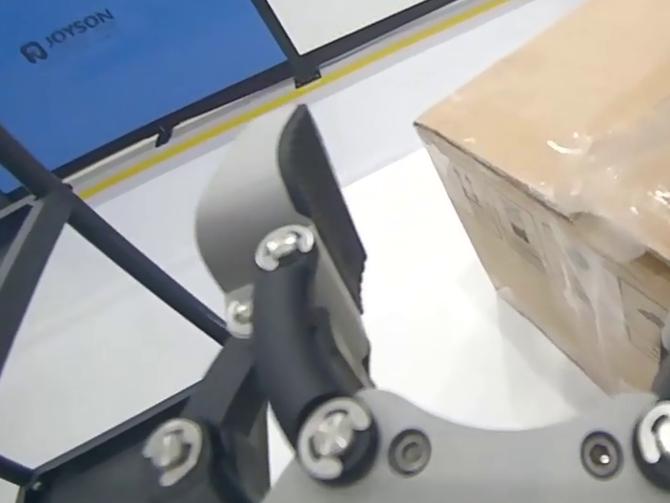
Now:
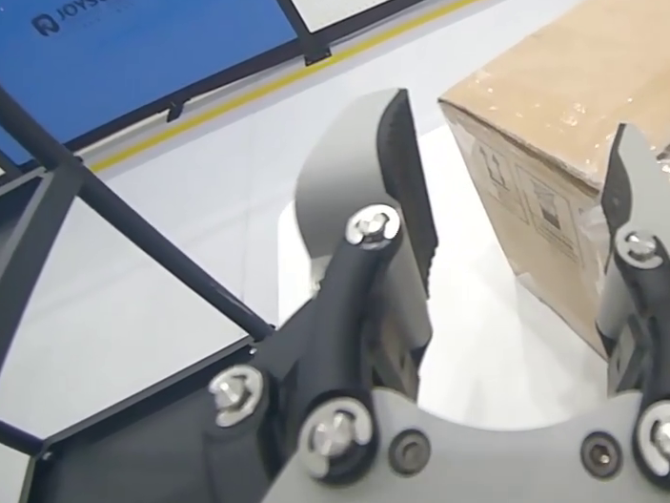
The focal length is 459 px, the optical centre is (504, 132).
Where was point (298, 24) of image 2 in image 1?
[288, 47]
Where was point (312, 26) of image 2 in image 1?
[301, 48]
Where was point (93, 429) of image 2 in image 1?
[83, 458]
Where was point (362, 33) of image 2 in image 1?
[351, 55]
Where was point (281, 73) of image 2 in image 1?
[271, 96]
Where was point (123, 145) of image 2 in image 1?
[112, 171]
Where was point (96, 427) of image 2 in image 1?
[85, 455]
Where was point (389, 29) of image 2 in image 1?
[378, 49]
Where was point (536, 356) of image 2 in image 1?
[516, 367]
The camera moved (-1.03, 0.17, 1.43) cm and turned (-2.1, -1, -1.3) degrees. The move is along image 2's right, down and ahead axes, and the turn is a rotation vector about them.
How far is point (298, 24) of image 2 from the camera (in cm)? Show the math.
Same point in image 1: (288, 47)
Lens distortion: small
With the camera's turn undone = (288, 47) rotated by (2.1, 1, 1.3) degrees = (298, 25)
Parallax in y = 25 - 24 = 1 px, too small to triangulate
Depth ~ 215.9 cm
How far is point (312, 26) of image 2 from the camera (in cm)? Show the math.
Same point in image 1: (301, 48)
Lens distortion: small
With the camera's turn undone = (301, 48) rotated by (2.1, 1, 1.3) degrees = (311, 27)
Parallax in x = 311 - 312 = -1 px, too small to triangulate
Depth ~ 221.9 cm
